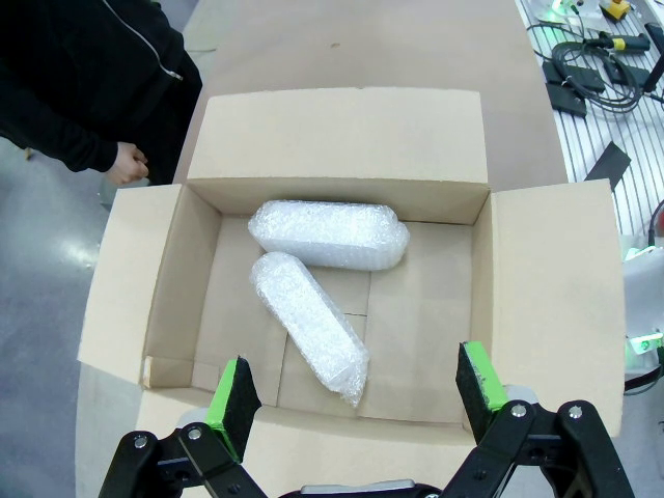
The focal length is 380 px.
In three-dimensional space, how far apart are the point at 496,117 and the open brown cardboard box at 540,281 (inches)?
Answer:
11.8
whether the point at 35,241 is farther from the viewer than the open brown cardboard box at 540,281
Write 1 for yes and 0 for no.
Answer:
1
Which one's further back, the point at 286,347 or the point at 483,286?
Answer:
point at 286,347
